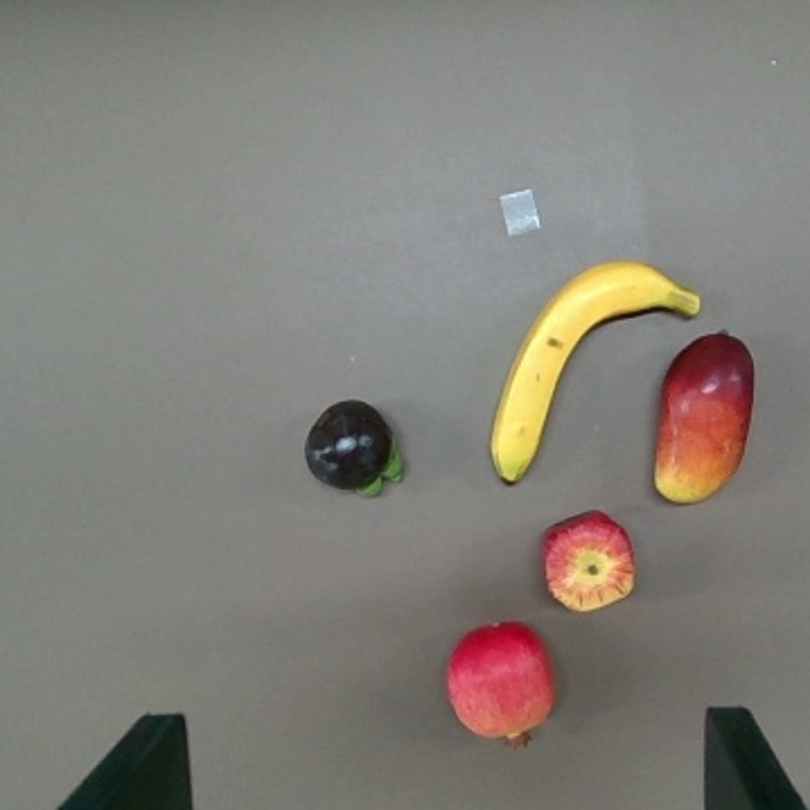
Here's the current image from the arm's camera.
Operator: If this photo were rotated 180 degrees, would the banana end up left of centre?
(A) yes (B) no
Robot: (A)
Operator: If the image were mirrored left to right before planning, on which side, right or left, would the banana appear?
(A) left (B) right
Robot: (A)
